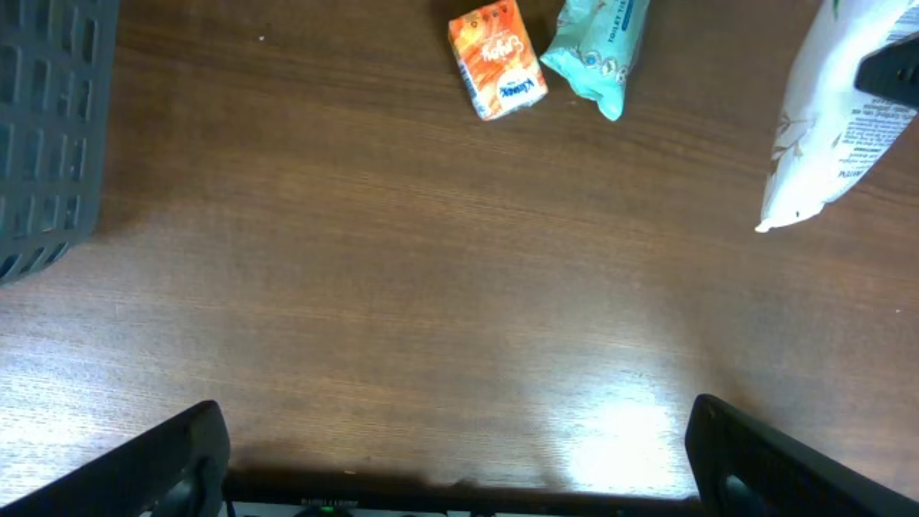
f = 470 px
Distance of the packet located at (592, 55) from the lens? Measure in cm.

It's roughly 33.8 cm from the lens.

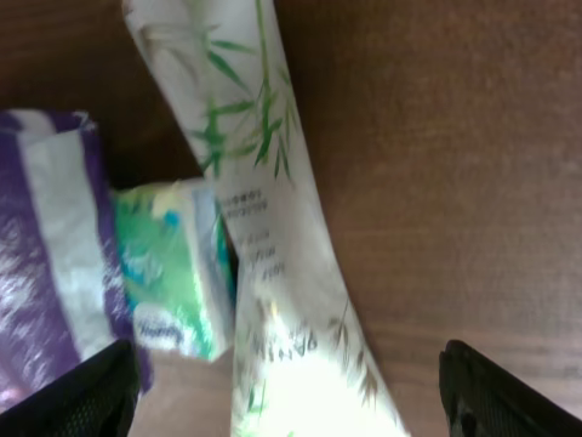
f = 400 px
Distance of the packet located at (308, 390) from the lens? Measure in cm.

It's roughly 13.2 cm from the lens.

